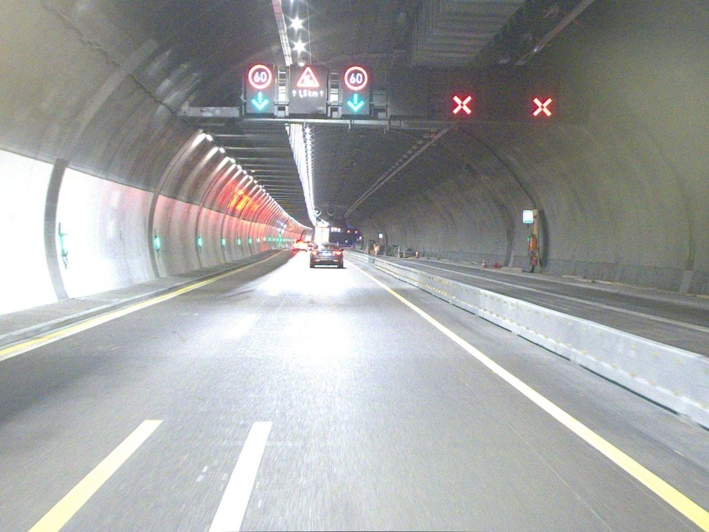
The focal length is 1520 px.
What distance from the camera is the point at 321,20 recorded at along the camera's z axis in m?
42.8

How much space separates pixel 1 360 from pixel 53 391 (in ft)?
12.5

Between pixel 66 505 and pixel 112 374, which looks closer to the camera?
pixel 66 505

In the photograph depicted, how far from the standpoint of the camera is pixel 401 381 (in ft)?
54.8

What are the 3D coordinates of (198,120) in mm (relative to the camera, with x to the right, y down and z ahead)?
(-4986, -4638, 48600)

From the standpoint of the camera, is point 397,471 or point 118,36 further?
point 118,36

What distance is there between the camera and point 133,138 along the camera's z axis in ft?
131

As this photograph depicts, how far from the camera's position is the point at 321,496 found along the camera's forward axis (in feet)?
29.7

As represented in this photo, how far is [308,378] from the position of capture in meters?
16.7

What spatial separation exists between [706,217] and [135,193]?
16.7 metres

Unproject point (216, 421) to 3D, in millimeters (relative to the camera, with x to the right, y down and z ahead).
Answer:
(-1144, 1280, 12575)

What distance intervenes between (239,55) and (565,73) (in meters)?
9.89

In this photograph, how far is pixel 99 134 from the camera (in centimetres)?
3545

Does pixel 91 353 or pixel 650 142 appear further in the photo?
pixel 650 142

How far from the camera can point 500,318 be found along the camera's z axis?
29301 mm

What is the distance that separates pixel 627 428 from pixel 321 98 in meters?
33.5

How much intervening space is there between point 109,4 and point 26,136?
319 cm

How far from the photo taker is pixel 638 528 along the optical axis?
8.12 m

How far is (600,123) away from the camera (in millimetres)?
45972

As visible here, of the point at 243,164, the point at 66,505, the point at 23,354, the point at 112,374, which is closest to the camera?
the point at 66,505

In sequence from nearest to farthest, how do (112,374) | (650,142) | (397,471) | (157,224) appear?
(397,471), (112,374), (650,142), (157,224)

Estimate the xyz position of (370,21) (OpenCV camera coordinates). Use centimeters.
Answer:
(49, -721, 4501)

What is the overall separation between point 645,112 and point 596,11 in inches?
310
